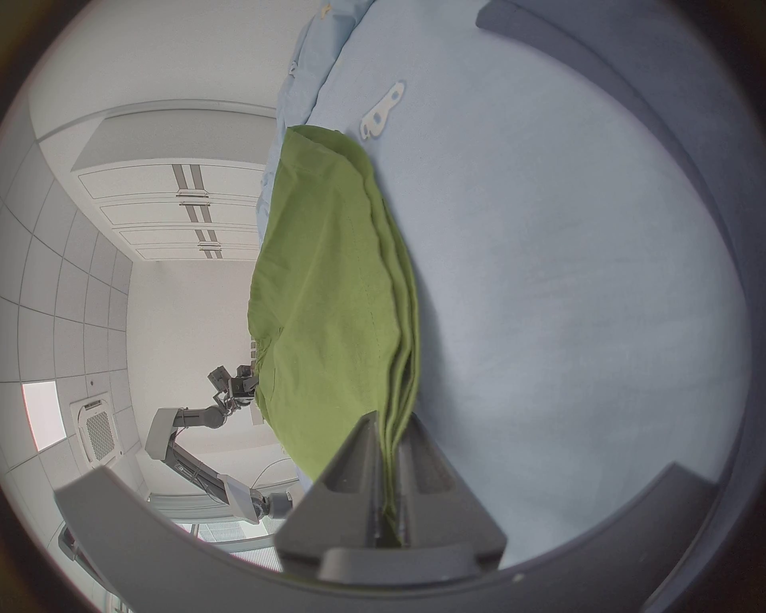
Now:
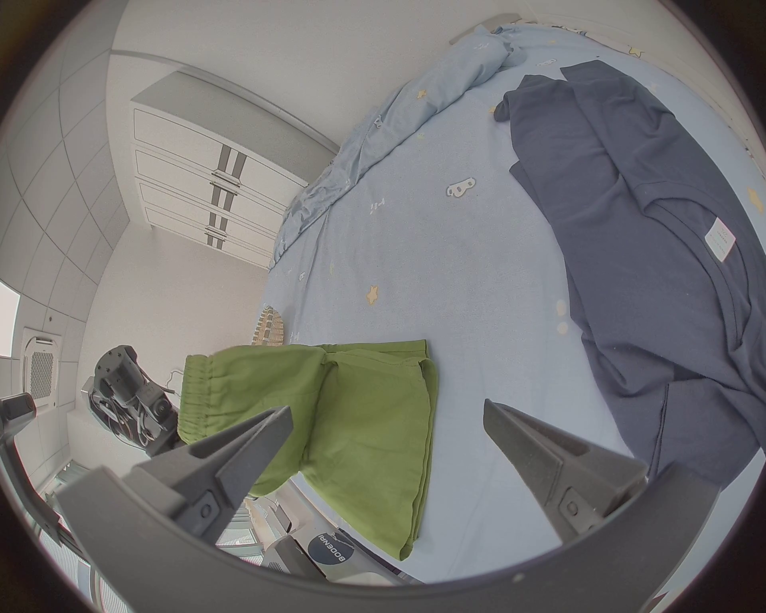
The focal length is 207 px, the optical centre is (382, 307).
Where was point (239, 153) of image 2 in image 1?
[192, 166]
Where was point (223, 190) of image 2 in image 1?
[195, 206]
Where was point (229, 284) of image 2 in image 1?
[243, 287]
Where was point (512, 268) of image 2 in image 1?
[524, 409]
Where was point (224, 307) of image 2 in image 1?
[245, 309]
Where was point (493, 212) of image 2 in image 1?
[458, 155]
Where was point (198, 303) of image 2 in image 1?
[220, 313]
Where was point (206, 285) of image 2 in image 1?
[221, 295]
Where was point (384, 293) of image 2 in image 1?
hidden
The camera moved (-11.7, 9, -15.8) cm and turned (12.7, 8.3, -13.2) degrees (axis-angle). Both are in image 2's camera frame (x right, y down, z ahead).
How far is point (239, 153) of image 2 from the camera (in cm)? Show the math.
Match in image 1: (192, 166)
Lens distortion: too large to triangulate
Depth ≈ 97.3 cm
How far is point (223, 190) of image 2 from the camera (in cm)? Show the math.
Match in image 1: (195, 206)
Lens distortion: too large to triangulate
Depth ≈ 123.8 cm
